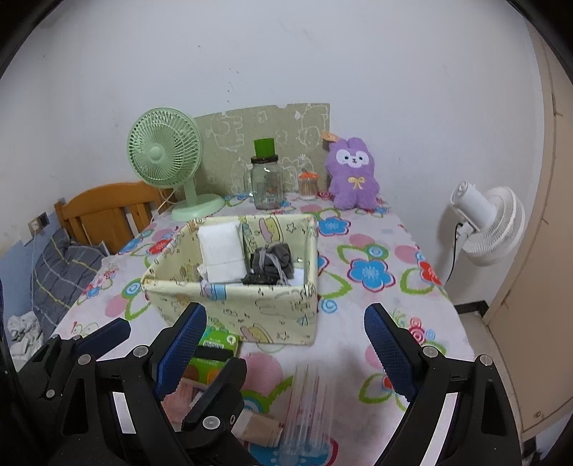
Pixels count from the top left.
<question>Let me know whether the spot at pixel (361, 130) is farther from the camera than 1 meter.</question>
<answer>No.</answer>
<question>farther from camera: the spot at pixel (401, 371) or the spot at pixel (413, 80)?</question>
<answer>The spot at pixel (413, 80), I'd say.</answer>
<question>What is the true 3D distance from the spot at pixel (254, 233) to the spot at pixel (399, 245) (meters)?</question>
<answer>Straight line: 0.285 meters.</answer>
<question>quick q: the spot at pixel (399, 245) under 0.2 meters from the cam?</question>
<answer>No.</answer>
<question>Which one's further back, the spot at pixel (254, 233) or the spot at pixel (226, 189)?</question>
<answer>That would be the spot at pixel (226, 189).</answer>
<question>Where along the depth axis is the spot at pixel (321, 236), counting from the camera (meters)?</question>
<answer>That's 0.445 meters.</answer>
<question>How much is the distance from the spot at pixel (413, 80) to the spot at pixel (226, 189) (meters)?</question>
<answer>Close to 0.713 meters.</answer>
